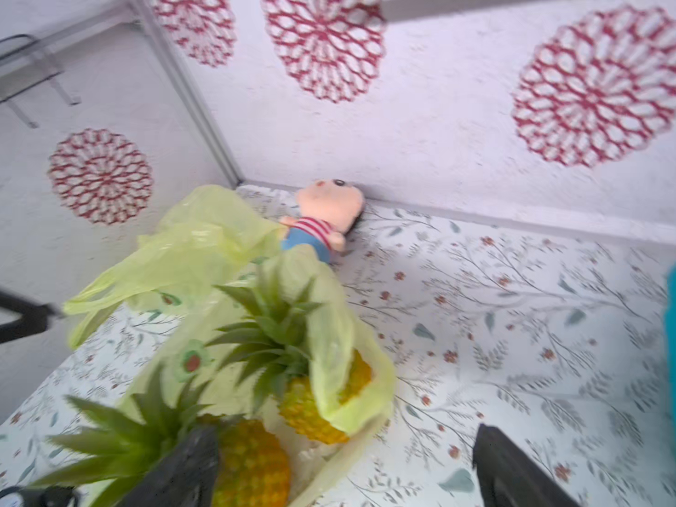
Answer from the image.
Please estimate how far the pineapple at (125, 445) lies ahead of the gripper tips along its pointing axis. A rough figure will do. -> 0.07 m.
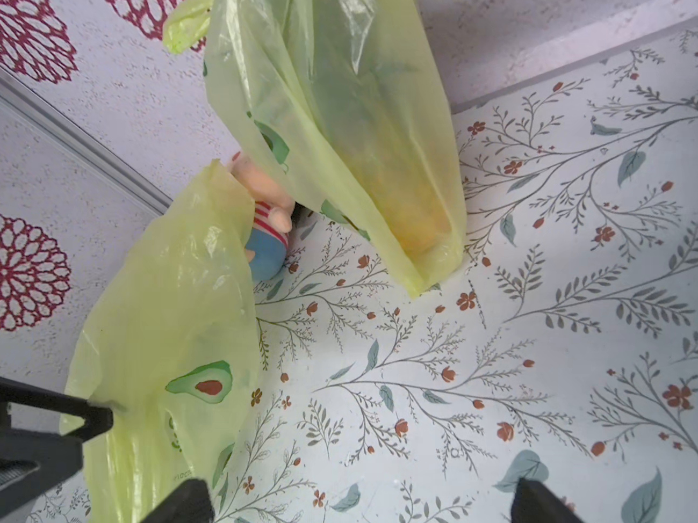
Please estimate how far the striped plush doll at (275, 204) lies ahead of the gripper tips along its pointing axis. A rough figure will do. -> 0.37 m.
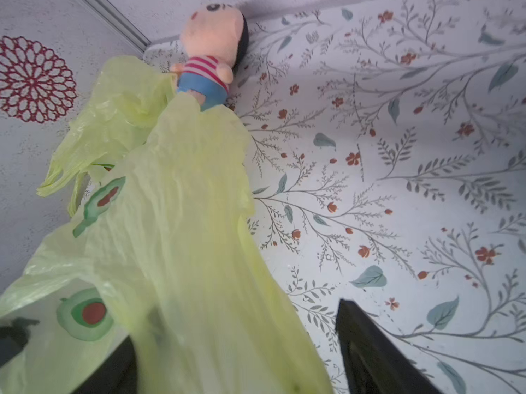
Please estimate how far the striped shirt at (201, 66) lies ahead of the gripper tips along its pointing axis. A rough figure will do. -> 0.35 m.
